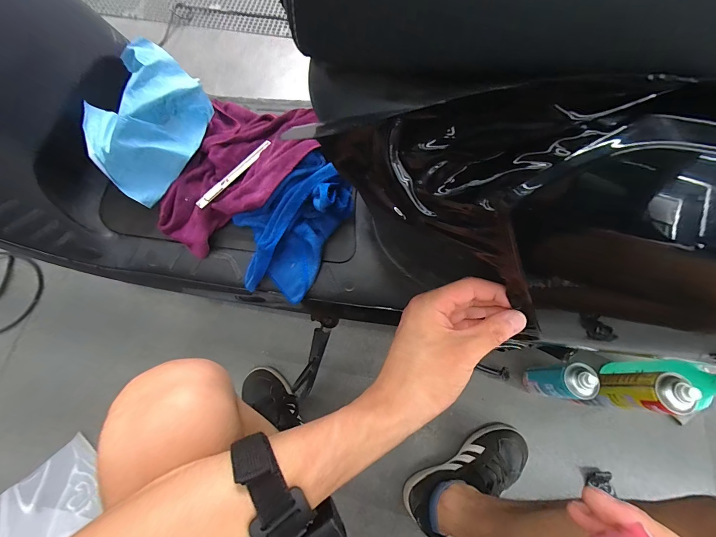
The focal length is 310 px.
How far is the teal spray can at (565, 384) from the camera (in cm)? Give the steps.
Edge pixels: (522, 382), (600, 382)
Physical span ≈ 15.9 cm
Span in the image = 600 − 522 = 78 px
Depth = focal length × physical span / span in the image = 310 × 15.9 / 78 = 63.2 cm
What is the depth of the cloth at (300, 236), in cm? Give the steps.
Edge pixels: (243, 281), (352, 190)
Physical span ≈ 18.7 cm
Span in the image = √((352 − 243)² + (281 − 190)²) = 142 px
Depth = focal length × physical span / span in the image = 310 × 18.7 / 142 = 40.8 cm
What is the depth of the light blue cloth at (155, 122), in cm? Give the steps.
Edge pixels: (185, 70), (105, 175)
Physical span ≈ 18.8 cm
Span in the image = √((185 − 105)² + (175 − 70)²) = 132 px
Depth = focal length × physical span / span in the image = 310 × 18.8 / 132 = 44.2 cm
